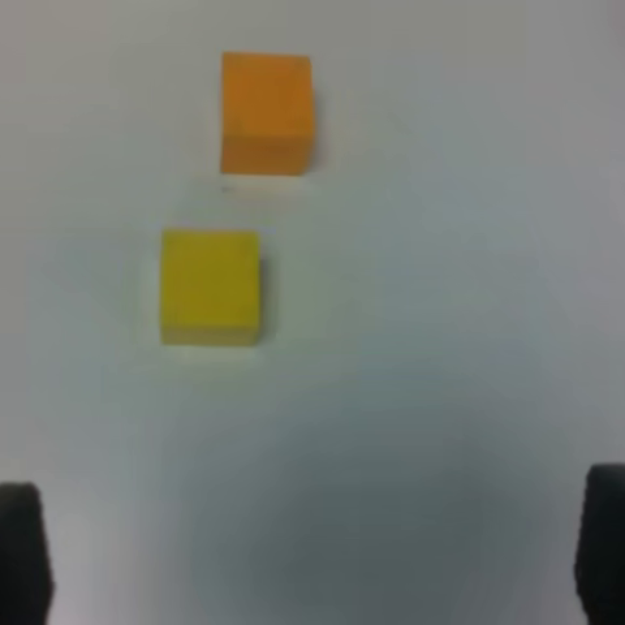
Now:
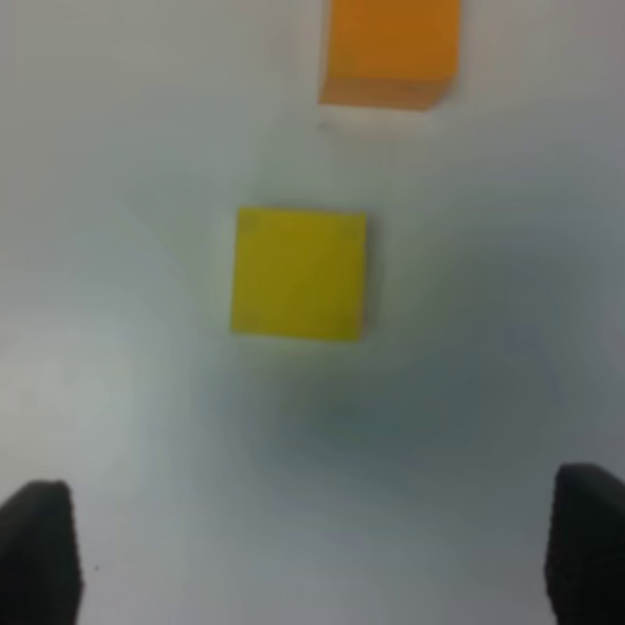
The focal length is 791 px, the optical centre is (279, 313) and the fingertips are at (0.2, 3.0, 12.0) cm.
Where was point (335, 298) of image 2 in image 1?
[239, 293]
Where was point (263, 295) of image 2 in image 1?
[183, 293]
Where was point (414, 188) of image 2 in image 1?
[296, 230]
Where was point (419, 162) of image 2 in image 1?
[298, 212]
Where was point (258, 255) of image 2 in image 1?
[179, 264]
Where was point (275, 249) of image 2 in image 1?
[191, 259]
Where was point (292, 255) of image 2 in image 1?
[205, 263]
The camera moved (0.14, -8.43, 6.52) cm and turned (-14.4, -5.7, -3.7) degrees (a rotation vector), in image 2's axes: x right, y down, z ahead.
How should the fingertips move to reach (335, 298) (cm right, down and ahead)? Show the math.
Match in image 1: (239, 293)
Lens distortion: small
With the camera's turn undone = (239, 293) rotated by (14.4, 5.7, 3.7) degrees = (326, 88)
Disparity in y = 88 - 298 = -210 px
Pixels from centre = 88 - 313 = -225 px
Depth = (focal length * move down - pixels from centre * move ahead) / disparity = (791 * (-8.43) - (-225) * 6.52) / (-210) = (-6668.13 - (-1467)) / (-210) = -5201.13 / (-210) = 24.8 cm
Right of the camera = (x - centre x) * depth / focal length = (335 - 279) * 24.8 / 791 = 1.8 cm
Down from the camera = (y - centre y) * depth / focal length = (298 - 313) * 24.8 / 791 = -0.5 cm
From the fingertips = (right, down, depth) - fingertips = (1.8, -0.5, 24.8) - (0.2, 3.0, 12.0) = (1.6, -3.5, 12.8) cm
Would closing now pinch that exact spot? no
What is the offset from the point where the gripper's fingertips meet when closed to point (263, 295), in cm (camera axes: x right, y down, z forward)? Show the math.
Match in image 1: (183, 293)
Lens distortion: small
With the camera's turn undone = (183, 293) rotated by (14.4, 5.7, 3.7) degrees = (268, 85)
Disparity in y = 85 - 295 = -210 px
Pixels from centre = 85 - 313 = -228 px
Depth = (focal length * move down - pixels from centre * move ahead) / disparity = (791 * (-8.43) - (-228) * 6.52) / (-210) = (-6668.13 - (-1486.56)) / (-210) = -5181.57 / (-210) = 24.7 cm
Right of the camera = (x - centre x) * depth / focal length = (263 - 279) * 24.7 / 791 = -0.5 cm
Down from the camera = (y - centre y) * depth / focal length = (295 - 313) * 24.7 / 791 = -0.6 cm
From the fingertips = (right, down, depth) - fingertips = (-0.5, -0.6, 24.7) - (0.2, 3.0, 12.0) = (-0.7, -3.6, 12.7) cm
Would closing now pinch that exact spot? no
